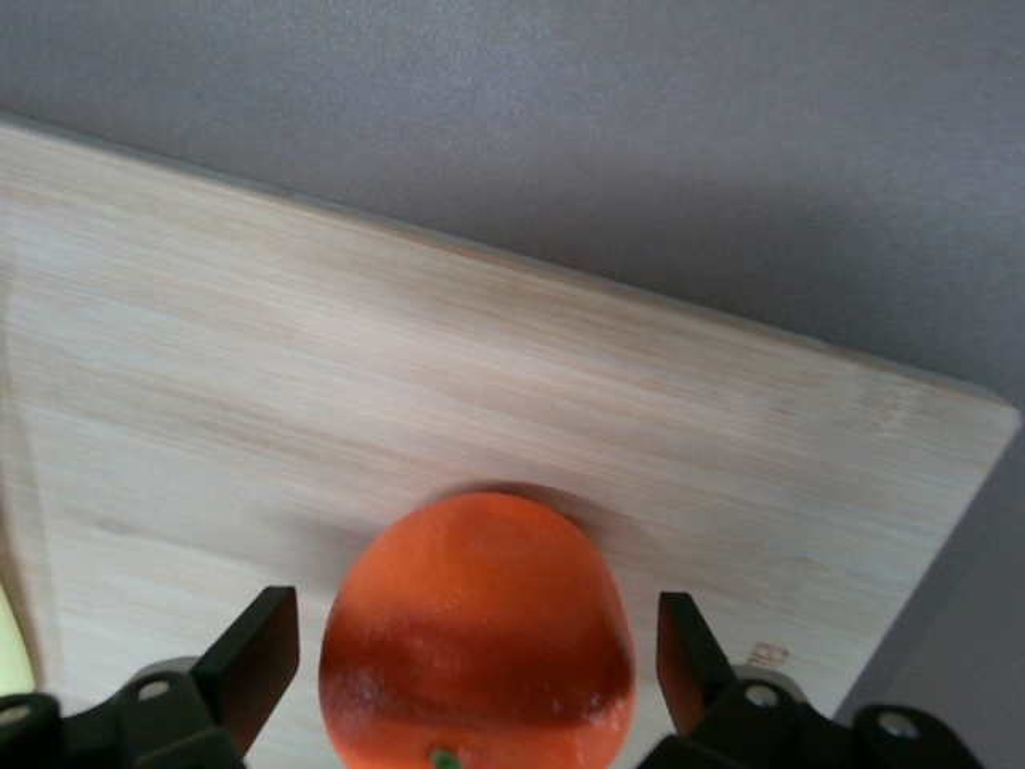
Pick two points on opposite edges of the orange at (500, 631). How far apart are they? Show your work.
Physical size: about 6.8 cm
Edge pixels: (325, 631), (628, 631)
Size in pixels = 628 - 325 = 303 px
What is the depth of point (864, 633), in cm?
17.3
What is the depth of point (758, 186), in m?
0.146
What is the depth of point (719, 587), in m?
0.171
